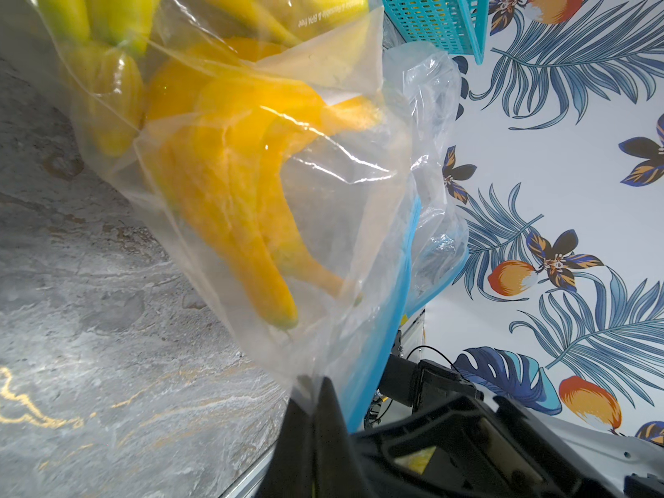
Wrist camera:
<question>Which one is closer to the lens, the point at <319, 406> or the point at <632, 255>, in this image?
Options: the point at <632, 255> | the point at <319, 406></question>
<answer>the point at <319, 406></answer>
<question>Which one is closer to the lens, the point at <480, 121> or the point at <645, 137>, in this image?
Options: the point at <645, 137> | the point at <480, 121></question>
<answer>the point at <645, 137></answer>
<question>Which one is closer to the lens, the point at <35, 342> or the point at <550, 350>, in this image?
Options: the point at <550, 350> | the point at <35, 342></question>
<answer>the point at <35, 342></answer>
<question>How far away from the viewer does the point at <31, 76> sit?
Options: 0.16 metres | 0.11 metres</question>
<answer>0.11 metres</answer>
